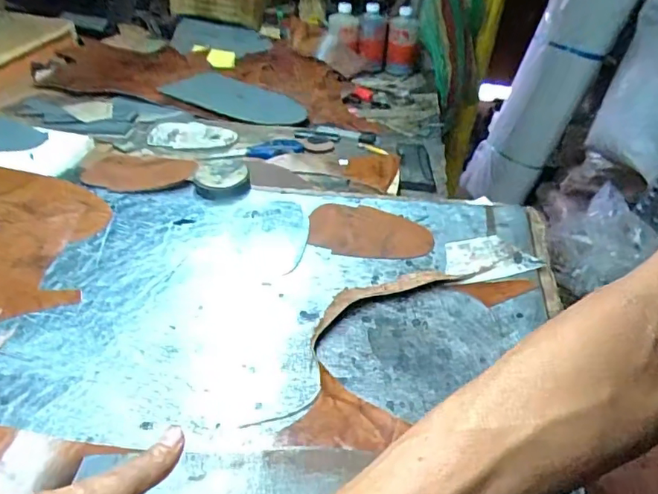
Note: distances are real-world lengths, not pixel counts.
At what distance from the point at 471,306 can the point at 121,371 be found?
0.356m

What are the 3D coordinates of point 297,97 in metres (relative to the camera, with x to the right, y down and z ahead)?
(-0.065, -0.307, 1.075)

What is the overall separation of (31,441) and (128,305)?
0.554ft

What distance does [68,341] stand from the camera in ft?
1.675

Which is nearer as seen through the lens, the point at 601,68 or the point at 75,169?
the point at 75,169

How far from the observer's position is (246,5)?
1.274m

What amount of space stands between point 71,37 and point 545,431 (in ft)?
4.369

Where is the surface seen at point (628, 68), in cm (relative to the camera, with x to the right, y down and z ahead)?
(103.8, -62.0, 182.0)

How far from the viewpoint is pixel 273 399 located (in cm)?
46.6

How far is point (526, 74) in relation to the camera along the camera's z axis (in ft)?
7.164

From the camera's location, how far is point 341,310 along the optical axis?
0.544 m

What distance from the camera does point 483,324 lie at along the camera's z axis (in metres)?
0.544

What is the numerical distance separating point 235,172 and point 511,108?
1.788 m

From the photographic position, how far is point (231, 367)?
1.616 feet

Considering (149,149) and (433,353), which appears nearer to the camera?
(433,353)

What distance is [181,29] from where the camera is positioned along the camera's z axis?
50.13 inches

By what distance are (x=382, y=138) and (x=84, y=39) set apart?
2.594ft

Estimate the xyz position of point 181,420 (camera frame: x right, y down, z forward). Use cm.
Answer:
(-12.6, 14.8, 44.7)

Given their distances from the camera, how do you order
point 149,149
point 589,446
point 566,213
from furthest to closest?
point 566,213 > point 149,149 > point 589,446

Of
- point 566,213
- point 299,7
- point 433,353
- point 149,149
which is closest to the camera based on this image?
point 433,353

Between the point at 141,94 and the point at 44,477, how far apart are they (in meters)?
0.796

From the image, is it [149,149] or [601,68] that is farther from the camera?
[601,68]

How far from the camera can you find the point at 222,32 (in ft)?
4.237
